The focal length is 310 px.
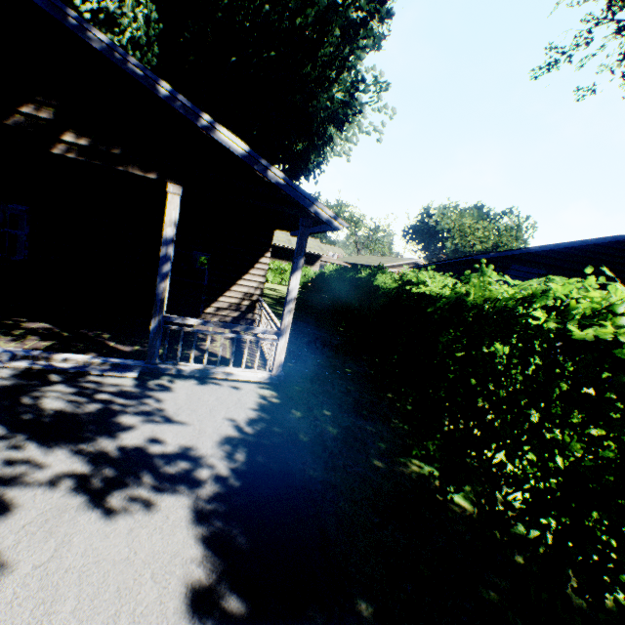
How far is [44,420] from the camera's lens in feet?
13.6

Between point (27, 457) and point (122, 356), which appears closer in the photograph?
point (27, 457)

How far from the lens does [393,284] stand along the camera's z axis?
7.62 meters

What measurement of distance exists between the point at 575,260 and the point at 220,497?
15836 mm

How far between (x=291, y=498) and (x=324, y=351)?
6929 mm

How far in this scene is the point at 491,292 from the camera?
12.3ft

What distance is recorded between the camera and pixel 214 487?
359 centimetres

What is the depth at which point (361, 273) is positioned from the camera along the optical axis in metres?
12.4

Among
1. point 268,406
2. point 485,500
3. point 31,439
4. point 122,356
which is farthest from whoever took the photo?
point 122,356

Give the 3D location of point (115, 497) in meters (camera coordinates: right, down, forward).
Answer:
(-2.01, 1.89, 3.20)

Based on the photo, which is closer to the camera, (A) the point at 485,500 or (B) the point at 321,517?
(A) the point at 485,500

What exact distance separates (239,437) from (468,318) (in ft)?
12.0

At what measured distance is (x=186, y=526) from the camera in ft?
9.95

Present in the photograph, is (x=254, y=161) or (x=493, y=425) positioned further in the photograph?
(x=254, y=161)

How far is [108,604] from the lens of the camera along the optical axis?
2.28 meters

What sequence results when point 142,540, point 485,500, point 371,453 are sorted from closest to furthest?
point 142,540
point 485,500
point 371,453

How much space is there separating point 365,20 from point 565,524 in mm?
15320

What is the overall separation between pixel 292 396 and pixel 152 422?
268cm

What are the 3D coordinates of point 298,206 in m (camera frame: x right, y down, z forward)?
(-0.28, -2.12, 6.26)

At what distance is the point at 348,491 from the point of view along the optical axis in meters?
3.99

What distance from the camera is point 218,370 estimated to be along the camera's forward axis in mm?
6496

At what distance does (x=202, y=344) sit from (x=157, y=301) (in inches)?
99.8

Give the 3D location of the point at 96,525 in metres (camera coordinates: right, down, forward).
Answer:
(-1.98, 1.95, 2.86)
